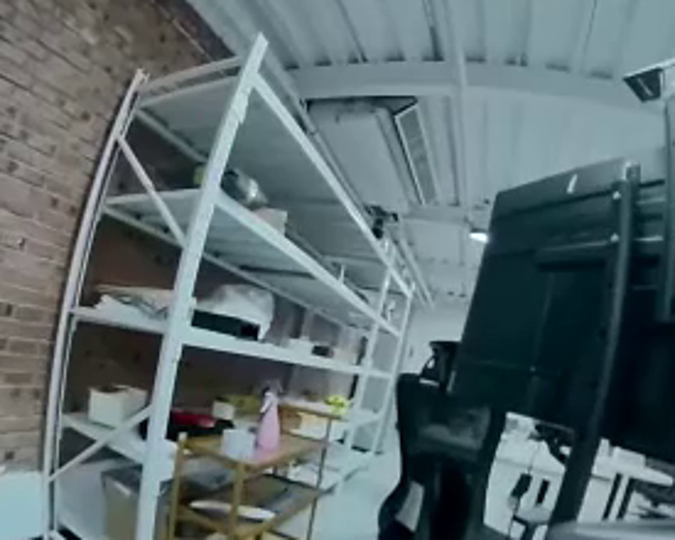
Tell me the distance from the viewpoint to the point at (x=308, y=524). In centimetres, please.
Roughly 182.2 centimetres.
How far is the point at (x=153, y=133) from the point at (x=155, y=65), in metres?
Roughly 0.318 metres.
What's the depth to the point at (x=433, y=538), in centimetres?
Roughly 96.1 centimetres.
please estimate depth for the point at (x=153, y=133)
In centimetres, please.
Roughly 153.2 centimetres.
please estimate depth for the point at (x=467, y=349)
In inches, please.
Roughly 40.1 inches.
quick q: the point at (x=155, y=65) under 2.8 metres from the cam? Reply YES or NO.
YES.
